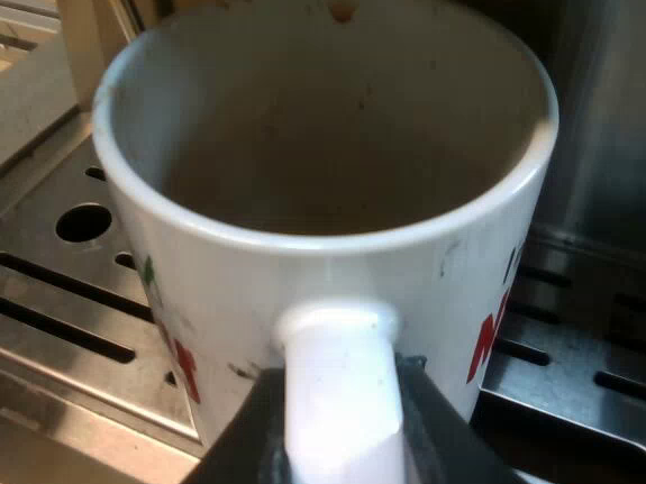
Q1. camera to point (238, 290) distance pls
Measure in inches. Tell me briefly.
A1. The depth of point (238, 290) is 4.3 inches.

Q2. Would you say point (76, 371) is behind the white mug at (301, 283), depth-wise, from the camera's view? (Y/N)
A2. Y

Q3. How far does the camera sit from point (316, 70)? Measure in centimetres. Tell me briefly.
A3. The distance between the lens and point (316, 70) is 17.2 centimetres.

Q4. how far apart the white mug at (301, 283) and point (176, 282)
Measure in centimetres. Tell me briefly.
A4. The distance from the white mug at (301, 283) to point (176, 282) is 2.4 centimetres.

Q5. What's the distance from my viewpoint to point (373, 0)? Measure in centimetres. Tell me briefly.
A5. The range from the camera to point (373, 0) is 15.5 centimetres.

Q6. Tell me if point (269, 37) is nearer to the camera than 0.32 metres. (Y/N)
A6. Y

